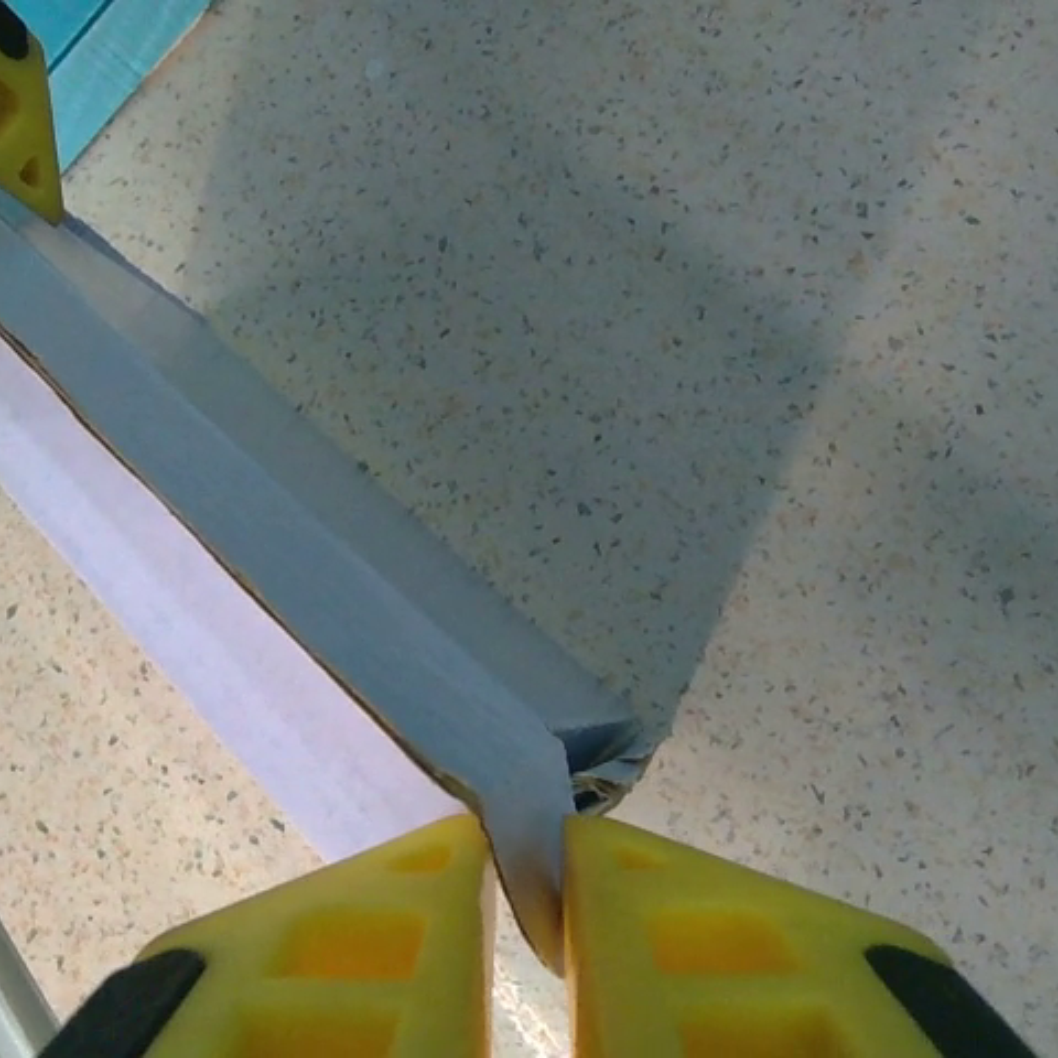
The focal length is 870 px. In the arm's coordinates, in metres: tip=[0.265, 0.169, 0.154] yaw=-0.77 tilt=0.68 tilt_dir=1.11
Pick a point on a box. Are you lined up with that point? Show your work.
Box: pixel (247, 596)
Going straight down, the gripper lands at: (527, 858)
Error right in the image ≈ -0.035 m
Error up in the image ≈ 0.030 m
Image right, in the arm's axes = (cos(yaw), sin(yaw)) = (cos(-0.77), sin(-0.77)) = (0.718, -0.696)
Image up, in the arm's axes = (-sin(yaw), cos(yaw)) = (0.696, 0.718)
Move = error right × image right + error up × image up = -0.035 × (0.718, -0.696) + 0.030 × (0.696, 0.718) = (-0.004, 0.046) m
Goal = tip + move = (0.265, 0.169) + (-0.004, 0.046) = (0.261, 0.215) m
Length of the move = √((-0.004)² + 0.046²) = 0.046 m
Lined up (within 0.02 m)? 0.046 ≥ 0.02, so no
